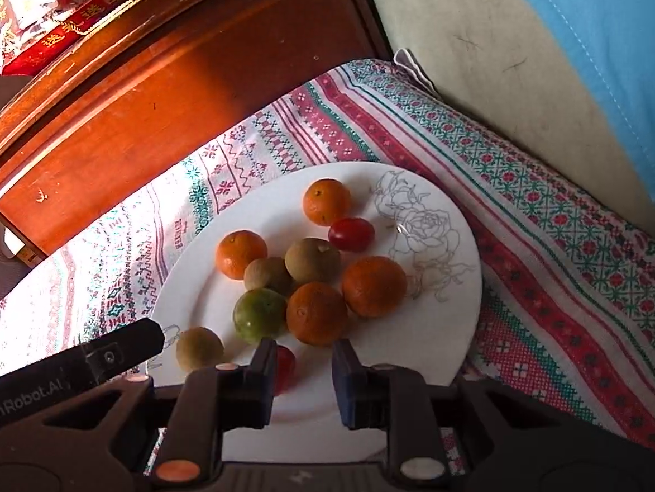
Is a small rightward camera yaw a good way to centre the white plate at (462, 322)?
Yes
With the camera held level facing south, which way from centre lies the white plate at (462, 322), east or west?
West
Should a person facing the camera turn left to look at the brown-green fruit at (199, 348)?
No
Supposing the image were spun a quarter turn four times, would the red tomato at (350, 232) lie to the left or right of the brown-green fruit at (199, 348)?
Right
